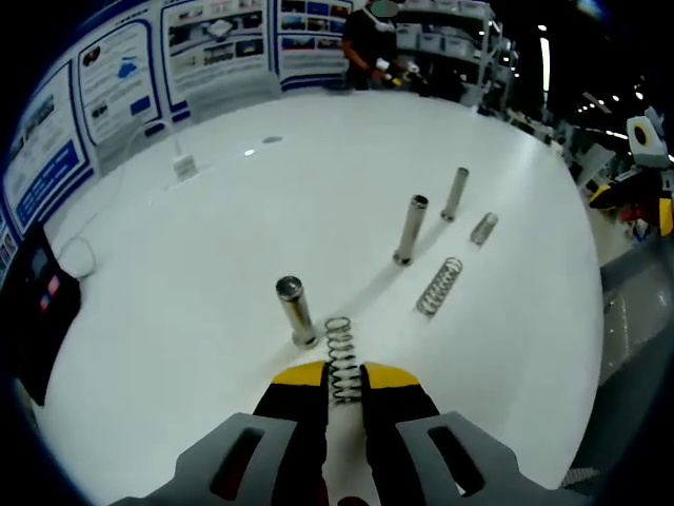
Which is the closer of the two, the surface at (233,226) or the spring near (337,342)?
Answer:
the spring near (337,342)
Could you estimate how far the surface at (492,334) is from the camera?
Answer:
approx. 0.128 meters
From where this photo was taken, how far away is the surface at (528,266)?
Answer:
approx. 0.171 meters
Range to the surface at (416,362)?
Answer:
approx. 0.121 meters
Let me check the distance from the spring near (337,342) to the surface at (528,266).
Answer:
approx. 0.204 meters
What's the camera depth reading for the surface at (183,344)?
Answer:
approx. 0.122 meters
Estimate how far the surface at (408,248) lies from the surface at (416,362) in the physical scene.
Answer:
approx. 0.081 meters
